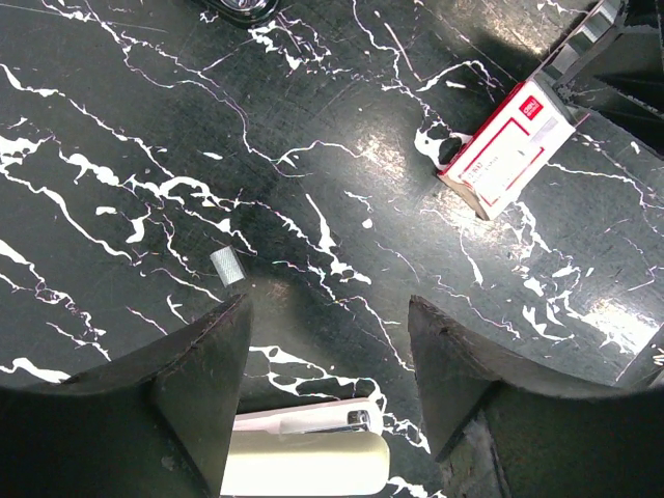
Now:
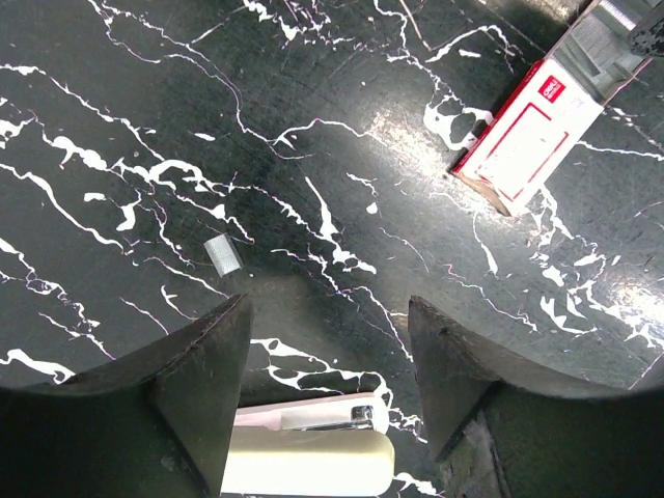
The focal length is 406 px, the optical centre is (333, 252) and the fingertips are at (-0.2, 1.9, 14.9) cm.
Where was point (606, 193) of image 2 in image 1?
[579, 210]
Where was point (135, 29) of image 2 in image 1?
[151, 57]
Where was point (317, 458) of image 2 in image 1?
[317, 458]
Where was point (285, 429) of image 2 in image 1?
[285, 433]
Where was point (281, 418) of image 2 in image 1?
[280, 423]
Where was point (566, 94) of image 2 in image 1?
[544, 114]
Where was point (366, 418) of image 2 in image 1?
[362, 422]
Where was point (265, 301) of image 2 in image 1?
[266, 310]
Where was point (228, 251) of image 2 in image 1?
[233, 262]
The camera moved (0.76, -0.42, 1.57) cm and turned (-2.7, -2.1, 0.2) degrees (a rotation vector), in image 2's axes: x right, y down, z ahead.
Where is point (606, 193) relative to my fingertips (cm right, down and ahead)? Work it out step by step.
Same point in image 1: (579, 210)
Lens distortion: small
Without the rotation = (579, 210) rotated by (2.7, 2.1, -0.2) degrees = (601, 188)
Shift in x = 601 - 606 = -5 px, too small to triangulate
Estimated depth ≈ 21.9 cm
Right of the camera ≈ 14.9 cm
Down from the camera ≈ -3.2 cm
Offset = (right, down, depth) - fingertips = (14.9, -3.2, 21.9) - (-0.2, 1.9, 14.9) = (15.1, -5.1, 7.0) cm
Would the fingertips close on that exact spot? no
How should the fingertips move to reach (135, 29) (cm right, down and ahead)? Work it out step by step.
Same point in image 1: (151, 57)
Lens distortion: small
Without the rotation = (151, 57) rotated by (2.7, 2.1, -0.2) degrees = (164, 37)
Shift in x = 164 - 135 = 29 px
Pixels from centre = 164 - 333 = -169 px
Depth = (focal length * move right - pixels from centre * move ahead) / shift = (406 * 0.76 - (-169) * 1.57) / 29 = (308.56 - (-265.33)) / 29 = 573.89 / 29 = 19.8 cm
Right of the camera ≈ -9.8 cm
Down from the camera ≈ -11.1 cm
Offset = (right, down, depth) - fingertips = (-9.8, -11.1, 19.8) - (-0.2, 1.9, 14.9) = (-9.6, -13.0, 4.9) cm
Would the fingertips close on that exact spot? no
